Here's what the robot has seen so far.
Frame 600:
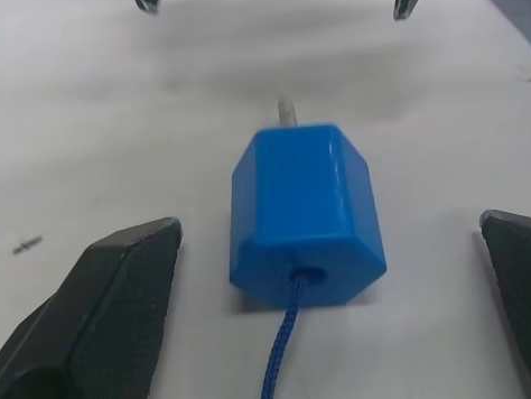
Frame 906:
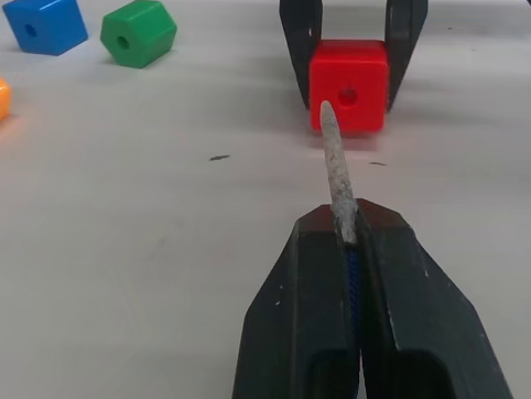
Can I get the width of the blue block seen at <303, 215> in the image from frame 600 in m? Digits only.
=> 0.030
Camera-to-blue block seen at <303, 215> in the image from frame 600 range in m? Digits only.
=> 0.082
